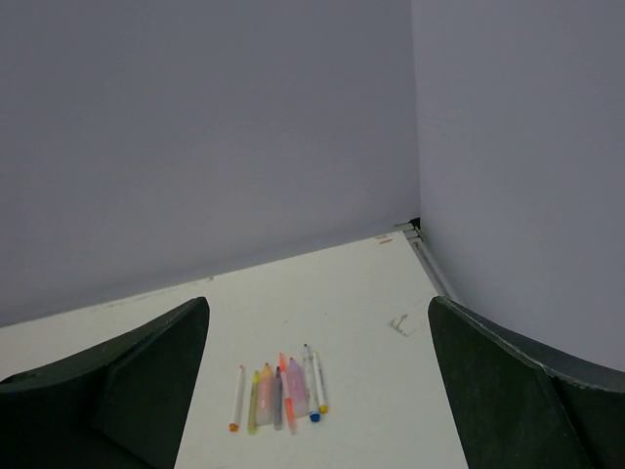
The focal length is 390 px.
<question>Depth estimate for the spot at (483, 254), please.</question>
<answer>613 mm.</answer>
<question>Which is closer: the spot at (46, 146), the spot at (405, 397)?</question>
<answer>The spot at (405, 397).</answer>
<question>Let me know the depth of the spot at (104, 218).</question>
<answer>791 mm.</answer>
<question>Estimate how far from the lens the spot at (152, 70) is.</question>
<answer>649 mm.</answer>
